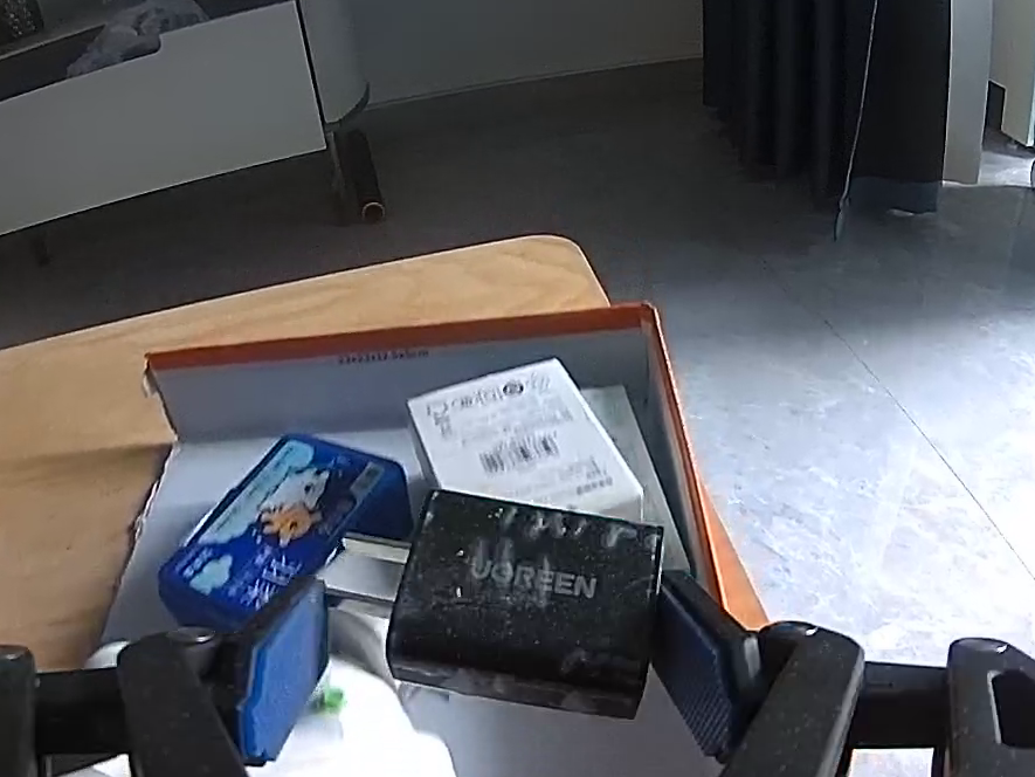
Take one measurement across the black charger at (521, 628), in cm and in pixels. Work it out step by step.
True size ≈ 3.1 cm
Edges: (510, 702), (542, 506)
Size in the image = √((542 − 510)² + (702 − 506)²) = 199 px
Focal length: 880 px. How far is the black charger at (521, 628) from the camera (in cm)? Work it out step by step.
Depth = focal length × true size ÷ size in the image = 880 × 3.1 ÷ 199 = 13.7 cm
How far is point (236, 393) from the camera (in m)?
0.38
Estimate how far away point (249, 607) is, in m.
0.27
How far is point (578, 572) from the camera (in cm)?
13.0
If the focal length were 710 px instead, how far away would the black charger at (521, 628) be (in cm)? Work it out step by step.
Depth = focal length × true size ÷ size in the image = 710 × 3.1 ÷ 199 = 11.1 cm
